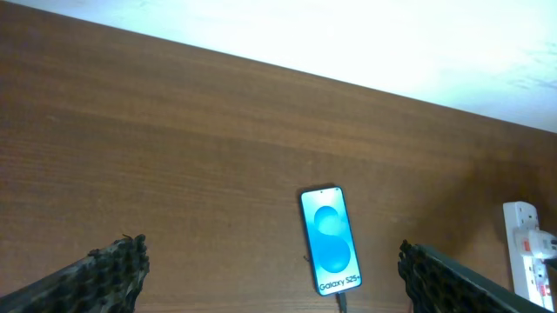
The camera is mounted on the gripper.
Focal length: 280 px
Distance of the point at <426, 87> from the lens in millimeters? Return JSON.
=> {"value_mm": 541}
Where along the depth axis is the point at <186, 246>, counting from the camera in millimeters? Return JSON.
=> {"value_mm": 392}
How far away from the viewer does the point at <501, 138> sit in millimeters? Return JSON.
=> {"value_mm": 630}
